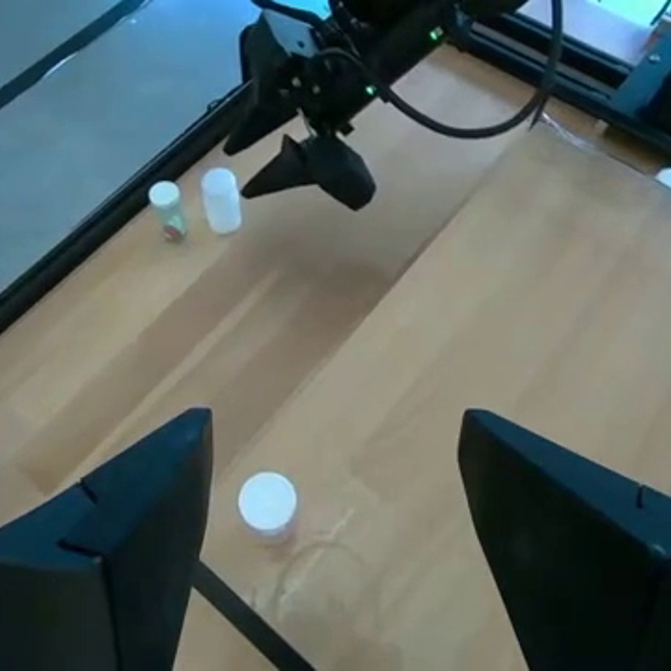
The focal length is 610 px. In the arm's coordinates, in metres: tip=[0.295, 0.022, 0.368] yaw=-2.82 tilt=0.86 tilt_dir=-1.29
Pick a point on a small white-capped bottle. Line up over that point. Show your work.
Small white-capped bottle: at (267, 504)
Going straight down, the gripper lands at: (282, 598)
Offset right in the picture ≈ -0.010 m
Offset up in the picture ≈ 0.033 m
Picture right, in the arm's axes = (cos(yaw), sin(yaw)) = (cos(-2.82), sin(-2.82)) = (-0.949, -0.316)
Picture up, in the arm's axes = (-sin(yaw), cos(yaw)) = (0.316, -0.949)
Move = offset right × picture right + offset up × picture up = -0.010 × (-0.949, -0.316) + 0.033 × (0.316, -0.949) = (0.020, -0.028) m
New position = tip + move = (0.295, 0.022) + (0.020, -0.028) = (0.315, -0.006) m
Distance to move = √(0.020² + (-0.028)²) = 0.034 m
Already lined up (within 0.02 m)? 0.034 ≥ 0.02, so no
